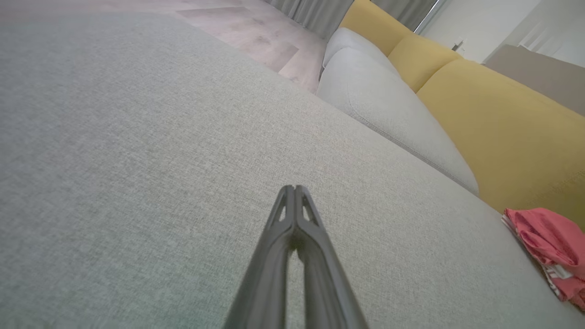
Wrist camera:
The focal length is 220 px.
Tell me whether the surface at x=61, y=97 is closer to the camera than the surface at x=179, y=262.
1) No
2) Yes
1)
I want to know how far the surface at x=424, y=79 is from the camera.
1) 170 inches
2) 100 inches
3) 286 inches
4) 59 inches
4)
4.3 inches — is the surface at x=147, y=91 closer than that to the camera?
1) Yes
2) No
2)
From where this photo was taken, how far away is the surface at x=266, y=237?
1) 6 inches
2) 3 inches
2)
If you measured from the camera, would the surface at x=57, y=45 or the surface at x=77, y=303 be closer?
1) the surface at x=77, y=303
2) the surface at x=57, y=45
1)
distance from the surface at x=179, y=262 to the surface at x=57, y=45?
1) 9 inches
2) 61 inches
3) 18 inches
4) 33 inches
1)
